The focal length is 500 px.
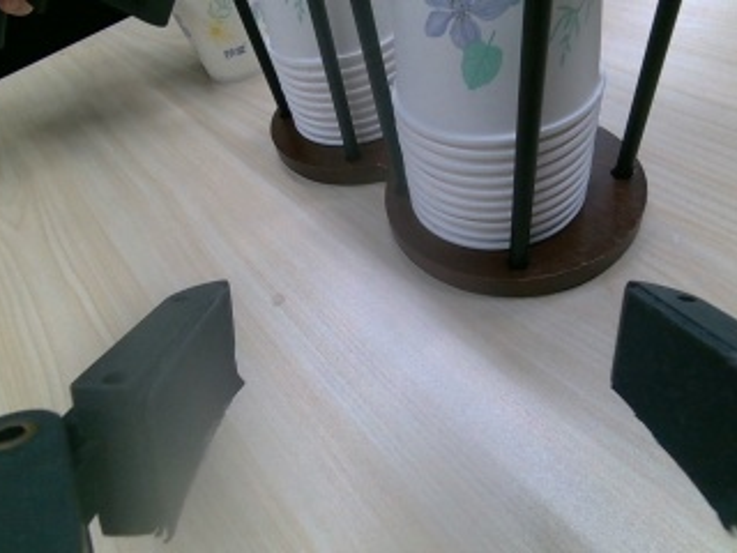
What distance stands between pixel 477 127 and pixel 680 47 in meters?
0.198

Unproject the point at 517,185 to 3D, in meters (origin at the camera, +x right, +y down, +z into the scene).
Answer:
(0.047, -0.029, 0.156)

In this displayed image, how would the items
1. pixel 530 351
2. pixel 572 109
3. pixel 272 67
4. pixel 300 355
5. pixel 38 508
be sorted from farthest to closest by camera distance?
pixel 272 67
pixel 300 355
pixel 530 351
pixel 572 109
pixel 38 508

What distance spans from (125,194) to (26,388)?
0.397 ft

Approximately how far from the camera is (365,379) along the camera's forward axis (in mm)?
182

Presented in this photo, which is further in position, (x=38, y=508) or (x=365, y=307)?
(x=365, y=307)

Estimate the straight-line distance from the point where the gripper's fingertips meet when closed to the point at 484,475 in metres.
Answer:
0.072

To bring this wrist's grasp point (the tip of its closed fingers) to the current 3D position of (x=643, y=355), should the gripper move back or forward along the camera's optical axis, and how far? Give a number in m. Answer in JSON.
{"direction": "back", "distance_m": 0.024}

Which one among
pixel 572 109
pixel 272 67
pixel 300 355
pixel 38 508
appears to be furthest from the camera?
pixel 272 67

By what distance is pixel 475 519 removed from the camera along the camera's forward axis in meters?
0.146

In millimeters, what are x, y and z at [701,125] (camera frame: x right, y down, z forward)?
(155, -70, 227)

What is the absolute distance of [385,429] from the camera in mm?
169

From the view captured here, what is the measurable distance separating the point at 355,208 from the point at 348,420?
4.16 inches

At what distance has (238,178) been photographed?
0.276m

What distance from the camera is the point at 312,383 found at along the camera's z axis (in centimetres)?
18.6

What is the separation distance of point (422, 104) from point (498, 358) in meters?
0.090

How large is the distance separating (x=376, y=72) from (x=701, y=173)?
145 millimetres

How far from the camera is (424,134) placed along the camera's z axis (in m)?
0.165

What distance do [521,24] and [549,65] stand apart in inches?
0.60

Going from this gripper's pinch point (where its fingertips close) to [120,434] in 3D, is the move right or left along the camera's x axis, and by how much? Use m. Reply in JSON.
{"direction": "left", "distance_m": 0.043}

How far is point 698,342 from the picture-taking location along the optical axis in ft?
0.242

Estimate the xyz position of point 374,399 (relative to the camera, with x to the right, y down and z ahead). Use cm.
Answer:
(0.2, 4.3, 17.6)

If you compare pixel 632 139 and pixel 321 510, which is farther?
pixel 632 139

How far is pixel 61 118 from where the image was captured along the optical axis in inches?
14.53

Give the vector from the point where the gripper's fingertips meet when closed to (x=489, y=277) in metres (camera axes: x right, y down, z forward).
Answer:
(0.033, -0.006, 0.071)

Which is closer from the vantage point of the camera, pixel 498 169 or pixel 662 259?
pixel 498 169

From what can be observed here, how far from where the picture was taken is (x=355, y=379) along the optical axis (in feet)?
0.601
